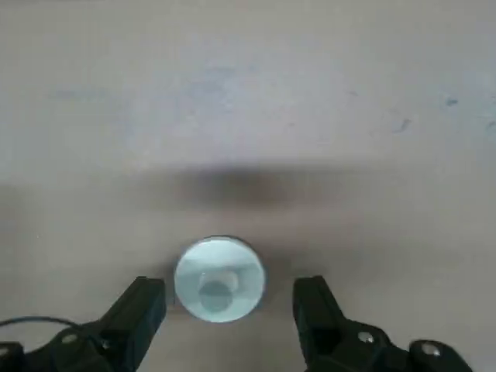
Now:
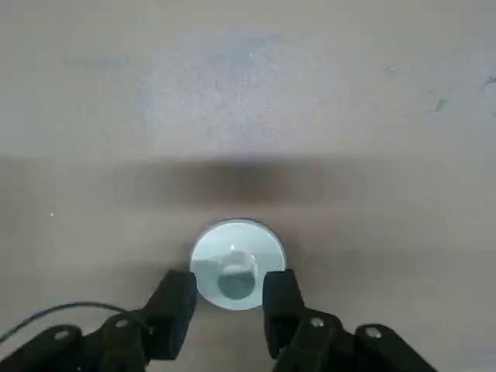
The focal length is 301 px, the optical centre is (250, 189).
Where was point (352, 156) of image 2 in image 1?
[323, 174]
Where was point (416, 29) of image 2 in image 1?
[377, 56]
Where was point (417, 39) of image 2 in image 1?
[378, 65]
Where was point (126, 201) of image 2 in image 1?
[113, 222]
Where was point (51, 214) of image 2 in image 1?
[43, 235]
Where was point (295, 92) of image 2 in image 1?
[267, 117]
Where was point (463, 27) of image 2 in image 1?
[420, 54]
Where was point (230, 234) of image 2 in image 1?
[210, 251]
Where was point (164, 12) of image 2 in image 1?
[144, 48]
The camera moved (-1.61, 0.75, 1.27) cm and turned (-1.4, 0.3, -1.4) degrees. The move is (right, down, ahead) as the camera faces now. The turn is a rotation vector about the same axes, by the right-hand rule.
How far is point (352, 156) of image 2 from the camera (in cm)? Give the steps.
Match in image 1: (323, 174)
Lens distortion: small
Without the rotation = (323, 174) rotated by (1.4, -0.3, 1.4) degrees = (322, 168)
Disparity in x = 322 - 352 = -30 px
Pixels from centre = 322 - 250 = 72 px
Depth = (focal length × move right - pixels from centre × move ahead) / disparity = (301 × (-1.61) - 72 × 1.27) / (-30) = (-484.61 - 91.44) / (-30) = -576.05 / (-30) = 19.2 cm
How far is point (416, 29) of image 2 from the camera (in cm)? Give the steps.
Match in image 1: (377, 56)
Lens distortion: small
Without the rotation = (377, 56) rotated by (1.4, -0.3, 1.4) degrees = (380, 51)
Disparity in x = 380 - 416 = -36 px
Pixels from centre = 380 - 250 = 130 px
Depth = (focal length × move right - pixels from centre × move ahead) / disparity = (301 × (-1.61) - 130 × 1.27) / (-36) = (-484.61 - 165.1) / (-36) = -649.71 / (-36) = 18.0 cm
